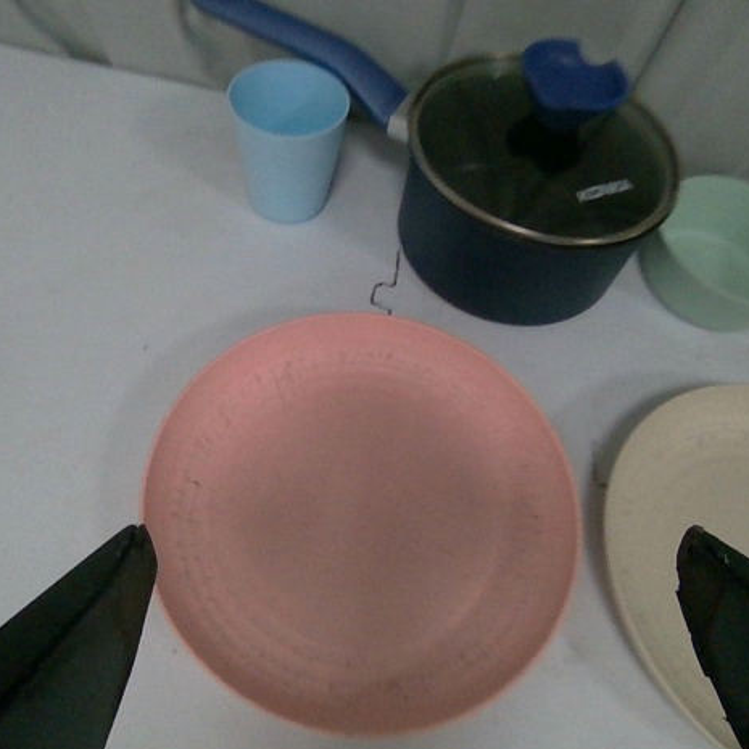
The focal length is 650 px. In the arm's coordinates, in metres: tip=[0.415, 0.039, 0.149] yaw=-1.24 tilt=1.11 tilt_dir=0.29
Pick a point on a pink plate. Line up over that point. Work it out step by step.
Pink plate: pixel (364, 516)
Going straight down, the gripper lands at: (306, 716)
Offset right in the picture ≈ 0.028 m
Offset up in the picture ≈ 0.101 m
Picture right, in the arm's axes = (cos(yaw), sin(yaw)) = (cos(-1.24), sin(-1.24)) = (0.325, -0.946)
Picture up, in the arm's axes = (-sin(yaw), cos(yaw)) = (0.946, 0.325)
Move = offset right · picture right + offset up · picture up = 0.028 · (0.325, -0.946) + 0.101 · (0.946, 0.325) = (0.105, 0.006) m
New position = tip + move = (0.415, 0.039) + (0.105, 0.006) = (0.520, 0.045) m
Distance to move = √(0.105² + 0.006²) = 0.105 m
Lined up to begin with (within 0.02 m)? 0.105 ≥ 0.02, so no
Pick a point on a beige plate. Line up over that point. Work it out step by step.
Beige plate: pixel (748, 463)
Going straight down, the gripper lands at: (306, 716)
Offset right in the picture ≈ 0.261 m
Offset up in the picture ≈ 0.144 m
Picture right, in the arm's axes = (cos(yaw), sin(yaw)) = (cos(-1.24), sin(-1.24)) = (0.325, -0.946)
Picture up, in the arm's axes = (-sin(yaw), cos(yaw)) = (0.946, 0.325)
Move = offset right · picture right + offset up · picture up = 0.261 · (0.325, -0.946) + 0.144 · (0.946, 0.325) = (0.221, -0.200) m
New position = tip + move = (0.415, 0.039) + (0.221, -0.200) = (0.636, -0.161) m
Distance to move = √(0.221² + (-0.200)²) = 0.298 m
Lined up to begin with (within 0.02 m)? 0.298 ≥ 0.02, so no
